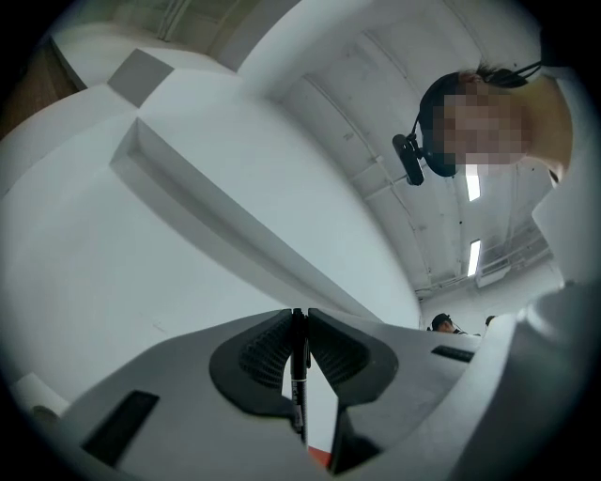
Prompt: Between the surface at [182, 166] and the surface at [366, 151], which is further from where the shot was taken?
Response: The surface at [366, 151].

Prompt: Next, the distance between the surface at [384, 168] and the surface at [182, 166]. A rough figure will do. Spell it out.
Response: Two thousand fifty-two millimetres.

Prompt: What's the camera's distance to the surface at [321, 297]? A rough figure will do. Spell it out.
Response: Seven hundred eighty-eight millimetres.

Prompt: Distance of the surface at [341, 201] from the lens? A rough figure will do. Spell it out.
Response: One thousand two hundred eleven millimetres.

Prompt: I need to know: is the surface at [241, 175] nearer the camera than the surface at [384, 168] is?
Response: Yes.

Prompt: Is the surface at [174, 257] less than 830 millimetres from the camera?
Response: Yes.

